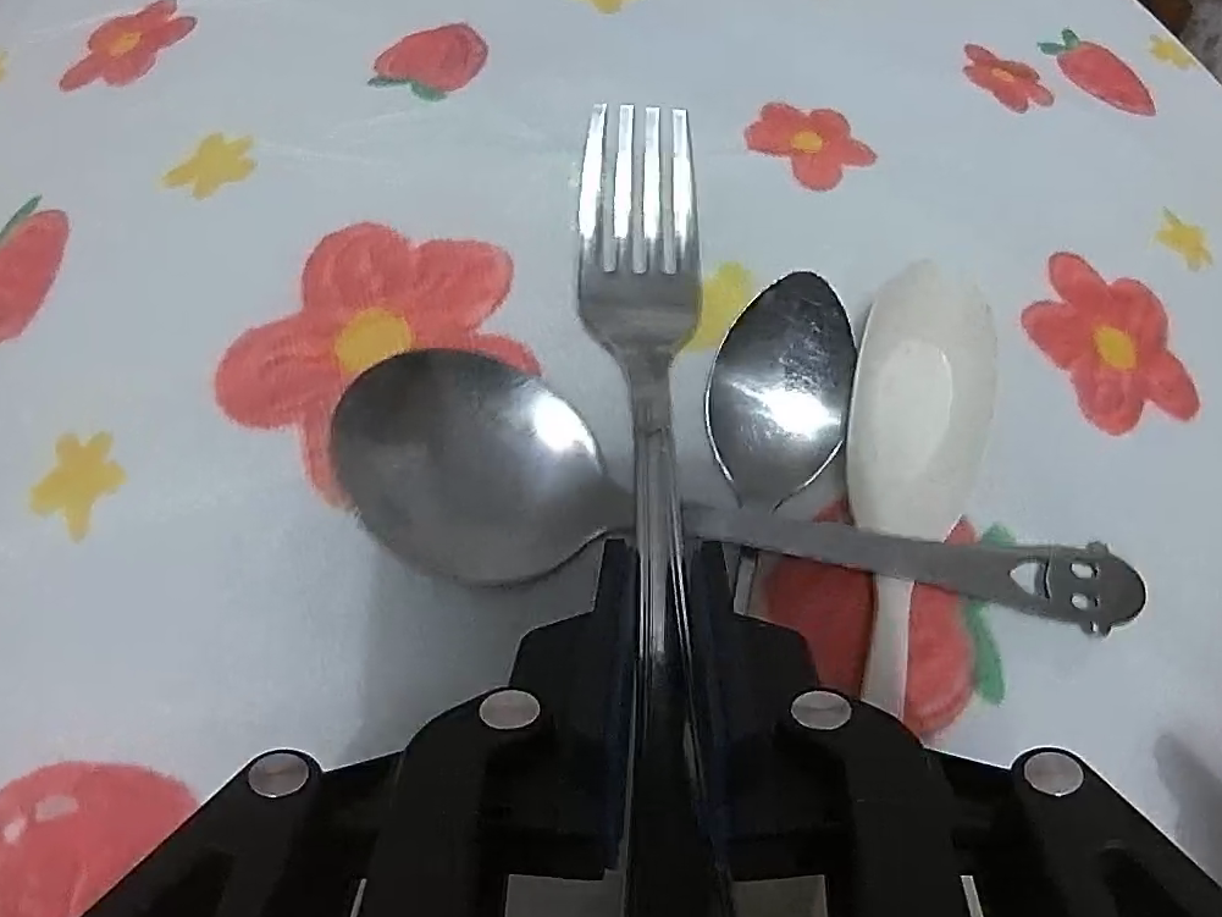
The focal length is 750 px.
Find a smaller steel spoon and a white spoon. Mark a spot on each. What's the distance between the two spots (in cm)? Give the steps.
Smaller steel spoon: at (780, 388), depth: about 14.4 cm
White spoon: at (923, 388), depth: about 14.6 cm
Difference across the image: about 3.0 cm
Depth difference = 14.6 - 14.4 = 0.2 cm
Distance = sqrt(difference across the image^2 + depth difference^2) = sqrt(3.0^2 + 0.2^2) = 3.0 cm
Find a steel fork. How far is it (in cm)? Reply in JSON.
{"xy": [642, 243], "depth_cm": 16.9}
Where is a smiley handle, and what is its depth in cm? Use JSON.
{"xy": [470, 464], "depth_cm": 12.8}
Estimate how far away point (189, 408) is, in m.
0.138
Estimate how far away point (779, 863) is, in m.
0.065
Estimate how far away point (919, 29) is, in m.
0.237
